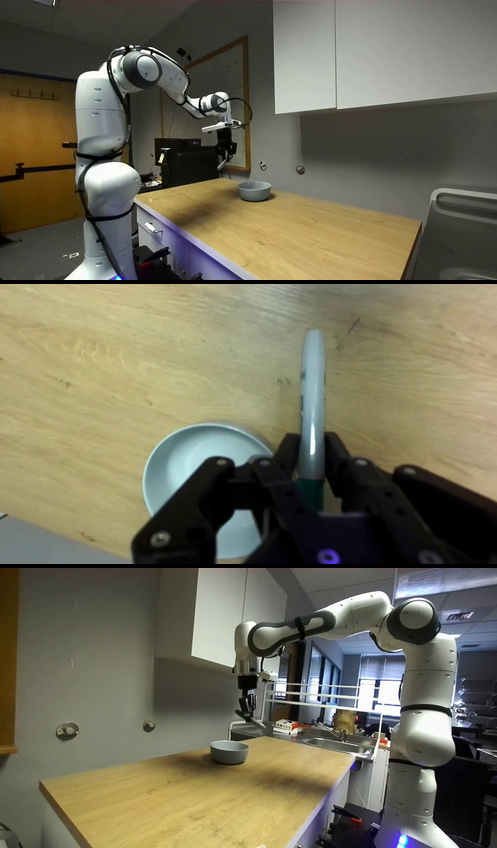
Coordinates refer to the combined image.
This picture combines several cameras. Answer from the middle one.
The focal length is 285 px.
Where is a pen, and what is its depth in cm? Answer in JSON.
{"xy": [313, 397], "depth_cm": 16.4}
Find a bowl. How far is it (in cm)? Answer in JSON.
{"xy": [157, 470], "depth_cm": 36.9}
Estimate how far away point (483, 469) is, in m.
0.353
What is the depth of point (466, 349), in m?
0.323
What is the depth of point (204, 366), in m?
0.372
